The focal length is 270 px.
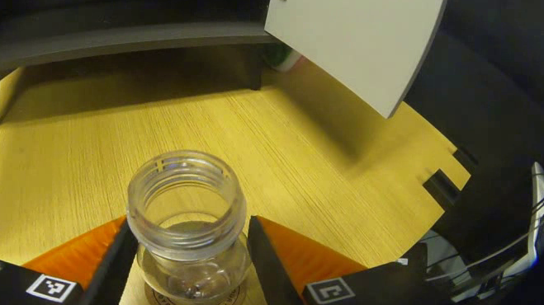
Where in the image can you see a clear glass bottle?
(190, 224)

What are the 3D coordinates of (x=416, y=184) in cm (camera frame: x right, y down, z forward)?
(22.6, 6.3, 36.3)

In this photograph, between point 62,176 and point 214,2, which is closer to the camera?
point 62,176

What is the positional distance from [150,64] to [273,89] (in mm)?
225

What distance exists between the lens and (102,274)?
80 millimetres

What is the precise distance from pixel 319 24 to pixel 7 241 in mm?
425

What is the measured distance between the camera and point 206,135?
12.80 inches

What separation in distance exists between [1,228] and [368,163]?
458 millimetres

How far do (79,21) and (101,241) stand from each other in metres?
0.369

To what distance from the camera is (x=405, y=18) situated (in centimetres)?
18.8

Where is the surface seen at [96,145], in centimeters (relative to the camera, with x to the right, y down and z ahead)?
(-20.4, -0.3, 26.3)

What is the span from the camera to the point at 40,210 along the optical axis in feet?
0.607

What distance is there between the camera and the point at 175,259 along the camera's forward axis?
101 millimetres

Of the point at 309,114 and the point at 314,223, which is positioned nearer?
the point at 314,223

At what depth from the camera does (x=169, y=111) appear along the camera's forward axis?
337mm

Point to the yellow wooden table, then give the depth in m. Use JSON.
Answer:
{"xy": [66, 158], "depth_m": 0.235}

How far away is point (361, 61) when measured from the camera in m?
0.244

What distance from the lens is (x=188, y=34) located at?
288 millimetres

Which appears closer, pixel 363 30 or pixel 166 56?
pixel 363 30
